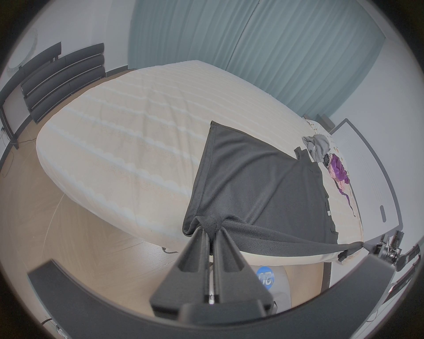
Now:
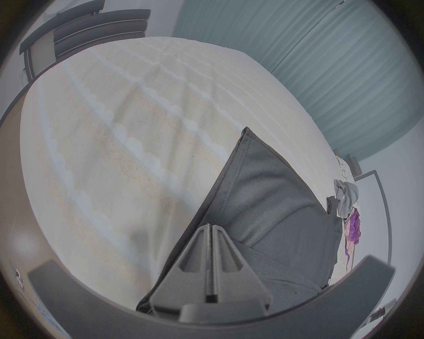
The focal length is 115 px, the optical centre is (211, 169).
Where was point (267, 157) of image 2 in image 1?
[229, 133]
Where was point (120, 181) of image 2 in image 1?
[160, 159]
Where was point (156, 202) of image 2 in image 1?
[180, 163]
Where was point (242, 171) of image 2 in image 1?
[216, 142]
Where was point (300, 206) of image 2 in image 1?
[262, 154]
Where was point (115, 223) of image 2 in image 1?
[164, 176]
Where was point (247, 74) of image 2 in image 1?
[204, 83]
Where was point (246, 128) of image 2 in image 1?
[212, 121]
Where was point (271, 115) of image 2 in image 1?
[228, 108]
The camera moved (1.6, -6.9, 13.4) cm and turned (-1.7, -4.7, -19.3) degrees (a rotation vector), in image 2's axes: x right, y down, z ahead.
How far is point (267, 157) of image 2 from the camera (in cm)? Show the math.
Match in image 1: (229, 133)
Lens distortion: small
Corrected for the turn = (229, 133) rotated by (1.7, 4.7, 19.3) degrees = (251, 138)
Disparity in y = 138 - 157 = -19 px
Pixels from centre = 138 - 169 = -31 px
Depth = (focal length · move down - pixels from centre · move ahead) / disparity = (115 · (-6.9) - (-31) · 13.4) / (-19) = (-793.5 - (-415.4)) / (-19) = -378.1 / (-19) = 19.9 cm
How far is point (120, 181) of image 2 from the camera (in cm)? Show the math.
Match in image 1: (160, 159)
Lens distortion: too large to triangulate
Depth ≈ 9.3 cm
